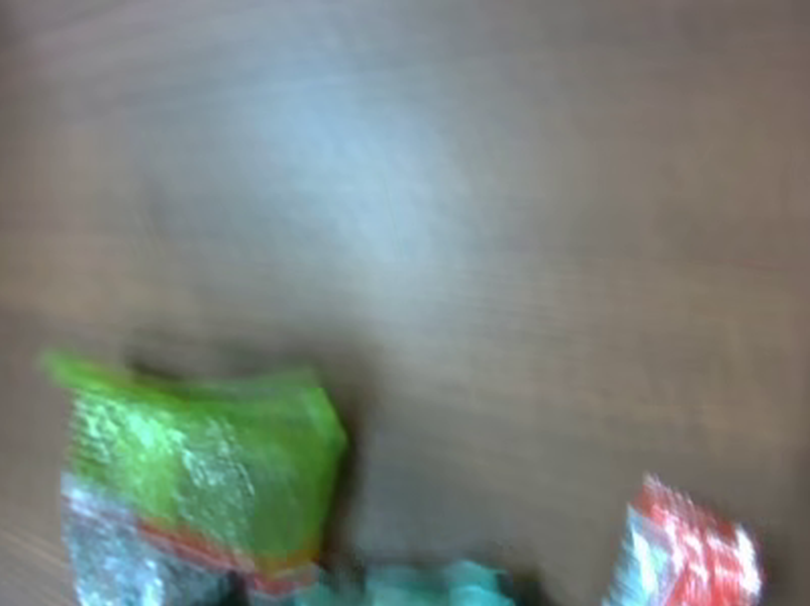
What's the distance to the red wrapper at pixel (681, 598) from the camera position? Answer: Approximately 7.1 inches.
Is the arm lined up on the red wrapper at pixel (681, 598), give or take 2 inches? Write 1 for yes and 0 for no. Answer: 0
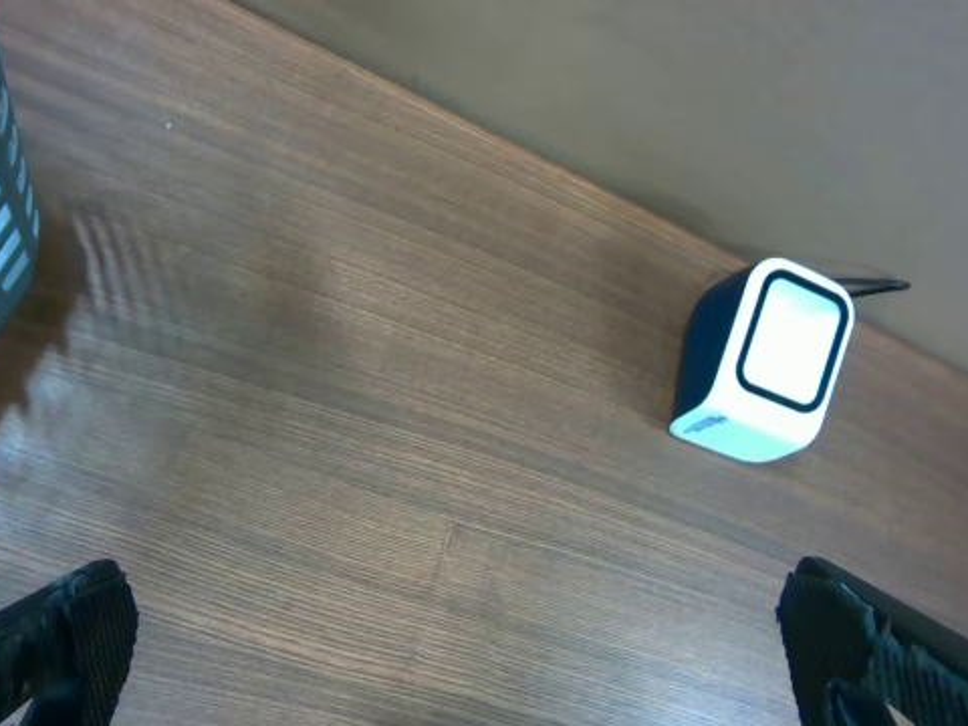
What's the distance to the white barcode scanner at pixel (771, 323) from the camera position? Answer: Approximately 16.8 inches.
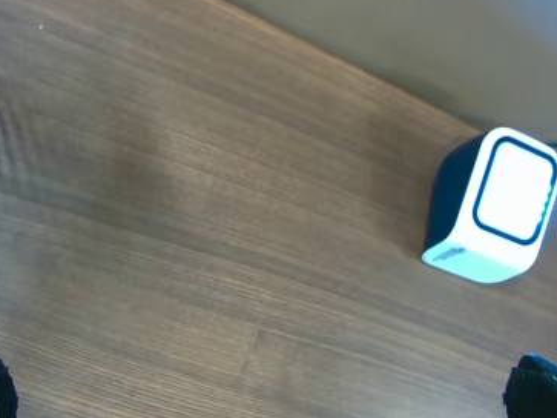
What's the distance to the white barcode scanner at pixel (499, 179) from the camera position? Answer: Approximately 16.8 inches.
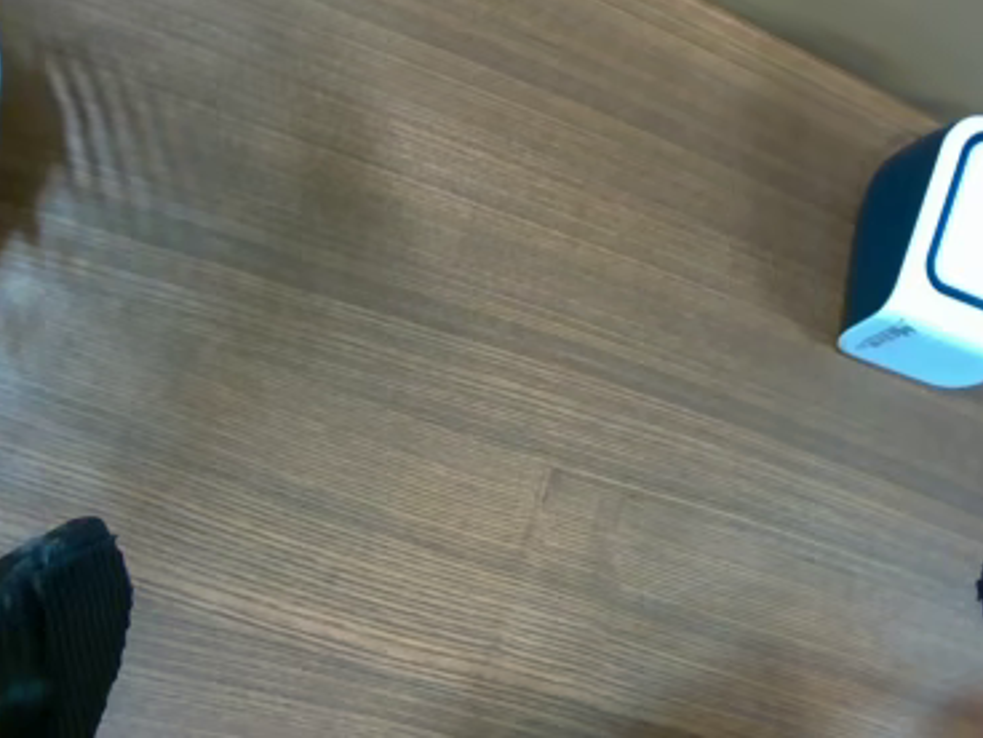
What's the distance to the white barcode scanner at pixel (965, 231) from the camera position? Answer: Approximately 16.7 inches.
